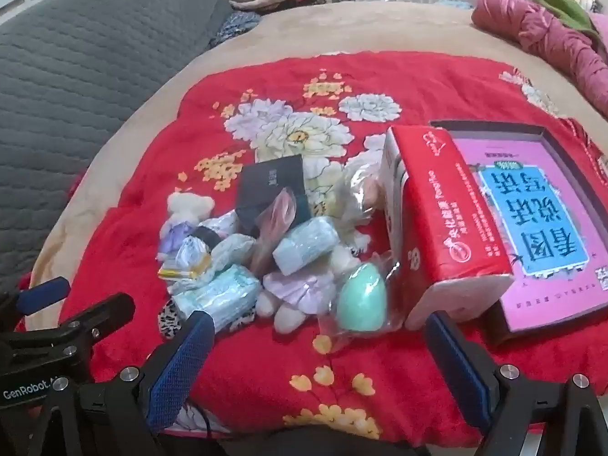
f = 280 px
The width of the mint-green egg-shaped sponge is 3.8cm.
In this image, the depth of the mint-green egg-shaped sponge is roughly 20.9cm.
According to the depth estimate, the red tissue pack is 18.0cm from the camera.
